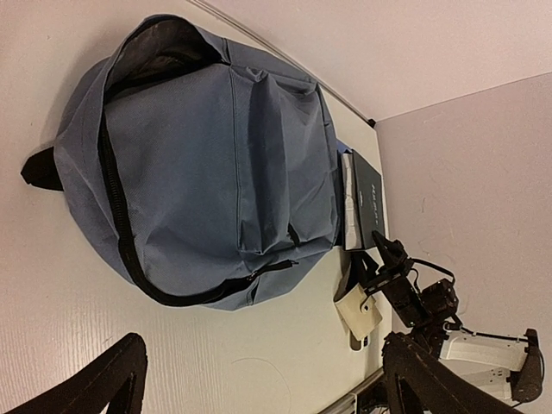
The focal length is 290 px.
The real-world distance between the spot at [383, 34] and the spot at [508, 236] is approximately 0.599 m.
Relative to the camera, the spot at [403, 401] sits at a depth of 0.076 m.
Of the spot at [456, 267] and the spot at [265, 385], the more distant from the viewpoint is the spot at [456, 267].
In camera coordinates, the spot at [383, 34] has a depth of 0.525 m.
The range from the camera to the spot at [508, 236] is 0.594 m.
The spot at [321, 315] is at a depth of 0.503 m.
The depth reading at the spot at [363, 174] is 0.551 m.
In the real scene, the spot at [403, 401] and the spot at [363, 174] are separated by 0.509 m, point to point.
